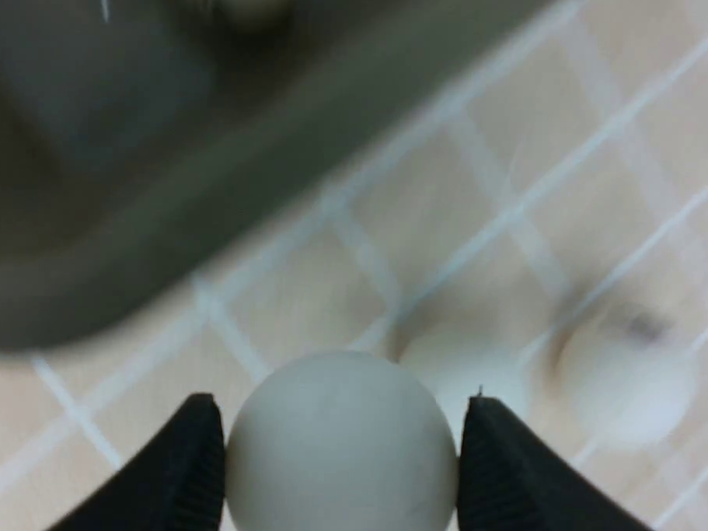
Operator: Please determine whether the surface at (273,78) is closer to the camera than the surface at (486,466). Answer yes or no.
Robot: No.
Operator: what is distance between the surface at (49,373) and the surface at (227,104)
Measure in metres. Round it.
Robot: 0.10 metres.
Operator: Is the surface at (16,392) more in the foreground than the surface at (594,12)? Answer yes or no.
Robot: Yes.
